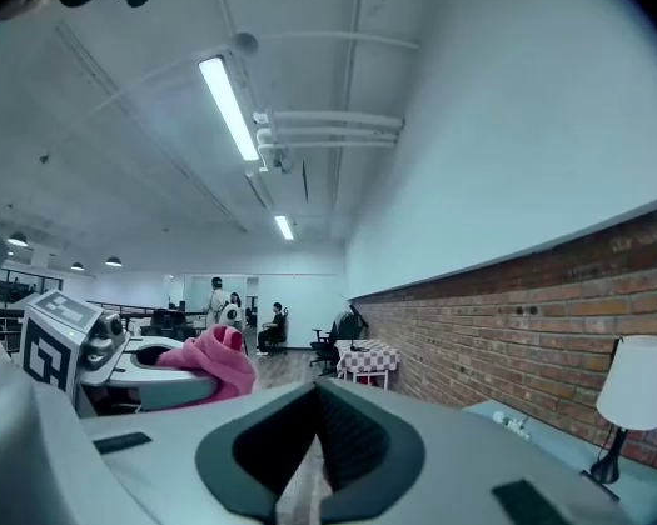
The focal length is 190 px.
- What's the camera's distance to the surface at x=424, y=330? Answer in feet.
- 4.5 feet
- Tell me: the surface at x=292, y=365 or the surface at x=439, y=303, which is nearer the camera?
- the surface at x=439, y=303
- What's the range from the camera to the surface at x=264, y=346? Answer in feet.
- 14.2 feet
